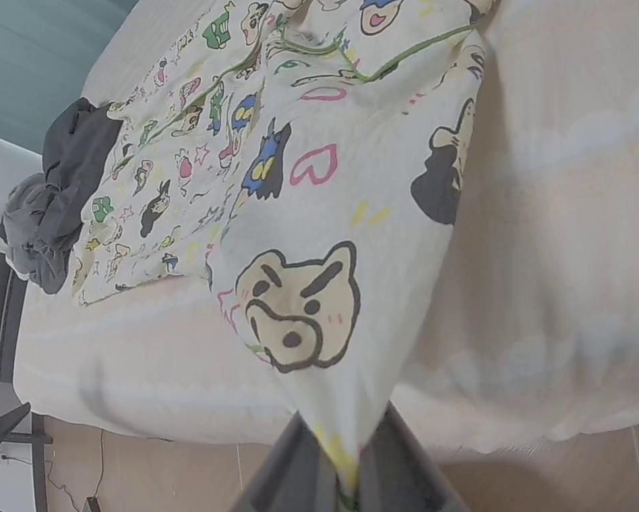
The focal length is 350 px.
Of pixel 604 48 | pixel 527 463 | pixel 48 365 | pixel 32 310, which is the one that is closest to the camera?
pixel 604 48

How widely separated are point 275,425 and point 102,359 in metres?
0.277

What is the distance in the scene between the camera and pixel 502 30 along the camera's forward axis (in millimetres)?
134

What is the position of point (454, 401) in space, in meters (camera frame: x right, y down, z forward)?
(0.057, 0.064, 0.141)

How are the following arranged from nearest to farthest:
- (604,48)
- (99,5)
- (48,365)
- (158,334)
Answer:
(604,48)
(158,334)
(48,365)
(99,5)

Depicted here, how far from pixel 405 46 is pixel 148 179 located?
0.346 metres

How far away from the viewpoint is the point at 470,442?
0.553 ft

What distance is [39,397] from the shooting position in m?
0.642

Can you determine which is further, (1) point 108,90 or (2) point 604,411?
(1) point 108,90

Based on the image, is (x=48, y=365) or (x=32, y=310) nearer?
(x=48, y=365)

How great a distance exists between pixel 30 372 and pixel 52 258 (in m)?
0.326

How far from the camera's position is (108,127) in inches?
22.35

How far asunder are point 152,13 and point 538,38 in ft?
3.446

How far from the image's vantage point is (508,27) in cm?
13.2

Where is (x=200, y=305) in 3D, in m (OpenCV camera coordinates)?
(-0.089, 0.038, 0.257)

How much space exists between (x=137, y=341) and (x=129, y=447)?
3.897 ft

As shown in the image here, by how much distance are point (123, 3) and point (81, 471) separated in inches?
91.85

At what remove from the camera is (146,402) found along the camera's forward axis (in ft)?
1.002

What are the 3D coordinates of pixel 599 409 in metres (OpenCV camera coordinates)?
(0.113, 0.067, 0.115)

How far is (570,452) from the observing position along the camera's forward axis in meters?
0.405

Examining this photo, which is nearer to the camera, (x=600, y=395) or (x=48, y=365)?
(x=600, y=395)

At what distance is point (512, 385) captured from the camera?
0.125m

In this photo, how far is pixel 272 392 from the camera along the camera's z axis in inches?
8.05
